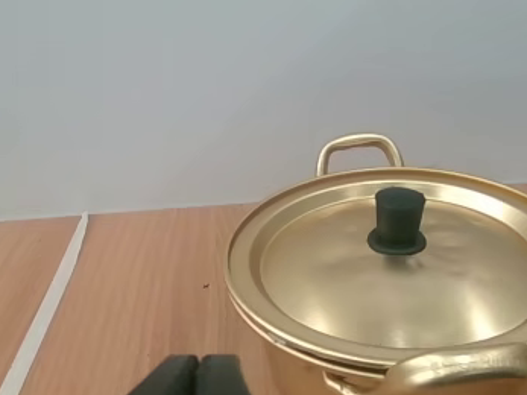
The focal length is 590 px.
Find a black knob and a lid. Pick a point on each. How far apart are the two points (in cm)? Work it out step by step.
Black knob: pixel (400, 207), depth ≈ 26.6 cm
Lid: pixel (375, 268), depth ≈ 27.0 cm
Difference in the image plane ≈ 2.9 cm
Depth difference = 27.0 − 26.6 = 0.4 cm
Total distance = √(difference in the image plane² + depth difference²) = √(2.9² + 0.4²) = 2.9 cm
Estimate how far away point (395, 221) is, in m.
0.269
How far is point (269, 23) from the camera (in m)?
0.423
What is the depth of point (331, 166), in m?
0.485
